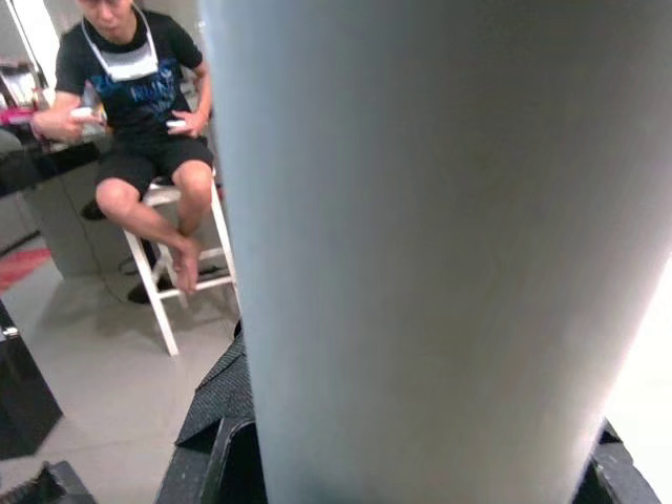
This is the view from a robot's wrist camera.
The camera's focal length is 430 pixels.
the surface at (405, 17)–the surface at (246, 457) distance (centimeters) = 6.0
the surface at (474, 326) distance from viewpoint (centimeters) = 4.3
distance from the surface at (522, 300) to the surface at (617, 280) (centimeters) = 1.1
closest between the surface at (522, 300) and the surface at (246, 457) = surface at (522, 300)
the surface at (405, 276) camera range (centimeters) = 4.2
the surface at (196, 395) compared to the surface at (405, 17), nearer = surface at (405, 17)
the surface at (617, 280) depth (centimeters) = 4.4
